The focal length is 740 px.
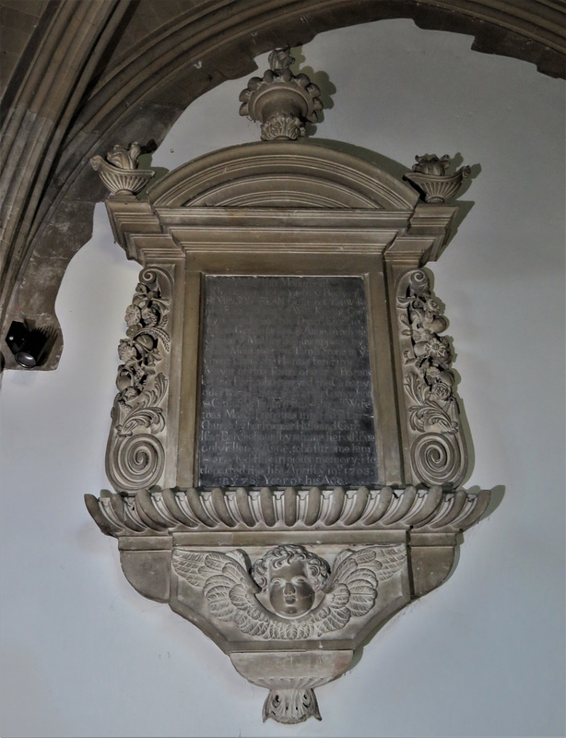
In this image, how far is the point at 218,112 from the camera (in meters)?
5.11

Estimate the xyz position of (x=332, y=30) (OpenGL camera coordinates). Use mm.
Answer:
(364, 2493, -5430)

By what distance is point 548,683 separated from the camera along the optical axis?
11.9 feet

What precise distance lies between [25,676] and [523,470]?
279 centimetres

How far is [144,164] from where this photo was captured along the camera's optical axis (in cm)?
488

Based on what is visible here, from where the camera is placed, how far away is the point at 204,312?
4.29m

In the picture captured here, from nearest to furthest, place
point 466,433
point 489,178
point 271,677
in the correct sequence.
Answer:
point 271,677, point 466,433, point 489,178

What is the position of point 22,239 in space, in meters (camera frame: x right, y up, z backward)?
(-1.61, 0.80, -4.56)

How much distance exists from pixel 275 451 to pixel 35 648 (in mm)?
1535

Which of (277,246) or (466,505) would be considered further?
(277,246)

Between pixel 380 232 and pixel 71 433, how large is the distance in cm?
214

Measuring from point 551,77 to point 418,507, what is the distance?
137 inches

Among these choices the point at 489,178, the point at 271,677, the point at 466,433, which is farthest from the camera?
the point at 489,178

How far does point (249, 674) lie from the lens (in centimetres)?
349

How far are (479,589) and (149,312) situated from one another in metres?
2.35

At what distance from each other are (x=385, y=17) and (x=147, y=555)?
4.23 meters

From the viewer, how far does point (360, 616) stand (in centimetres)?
360

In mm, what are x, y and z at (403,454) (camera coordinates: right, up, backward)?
(648, -459, -3961)

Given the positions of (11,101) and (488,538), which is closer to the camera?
(488,538)

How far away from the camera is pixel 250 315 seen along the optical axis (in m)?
4.29

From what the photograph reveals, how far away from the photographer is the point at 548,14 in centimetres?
532

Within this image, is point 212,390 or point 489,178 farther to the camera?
point 489,178

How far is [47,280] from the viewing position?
4523 millimetres
